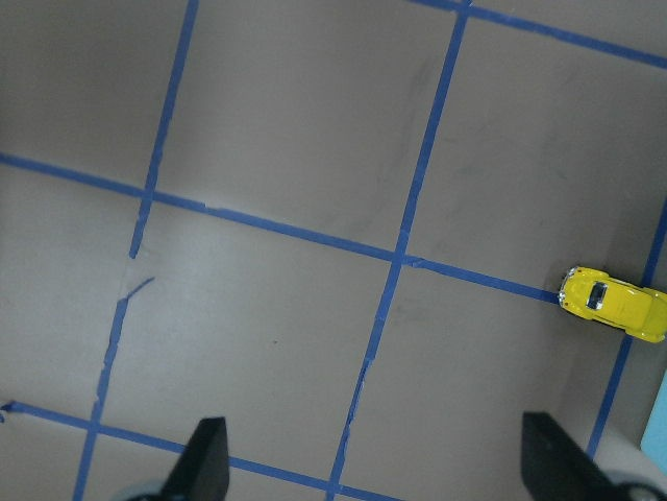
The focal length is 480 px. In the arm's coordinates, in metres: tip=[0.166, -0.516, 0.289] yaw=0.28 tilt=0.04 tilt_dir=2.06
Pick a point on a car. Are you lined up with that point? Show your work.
Car: at (594, 296)
Going straight down, the gripper lands at: (352, 292)
Gap right in the image ≈ 0.223 m
Gap up in the image ≈ -0.004 m
Image right, in the arm's axes = (cos(yaw), sin(yaw)) = (cos(0.28), sin(0.28)) = (0.961, 0.276)
Image up, in the arm's axes = (-sin(yaw), cos(yaw)) = (-0.276, 0.961)
Move = gap right * image right + gap up * image up = 0.223 * (0.961, 0.276) + (-0.004) * (-0.276, 0.961) = (0.215, 0.058) m
Target = tip + move = (0.166, -0.516) + (0.215, 0.058) = (0.381, -0.458) m
Distance to move = sqrt(0.215^2 + 0.058^2) = 0.223 m
Lined up (within 0.02 m)? 0.223 >= 0.02, so no
